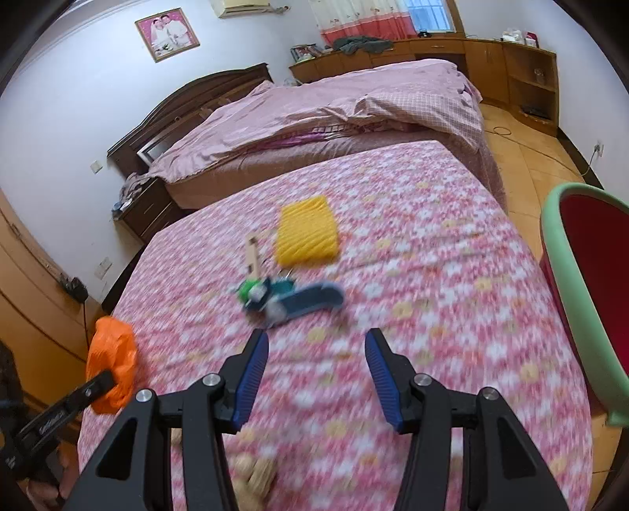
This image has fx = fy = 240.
the point at x=398, y=325 distance to camera = 147 mm
viewer distance to the wooden stick at x=252, y=256 = 233 mm
less depth (the point at x=232, y=461 vs the point at x=195, y=165) = the point at x=232, y=461
the point at x=327, y=353 or the point at x=175, y=158 farther away = the point at x=175, y=158
Distance (the point at x=232, y=461, the wooden stick at x=252, y=256) = 183 mm
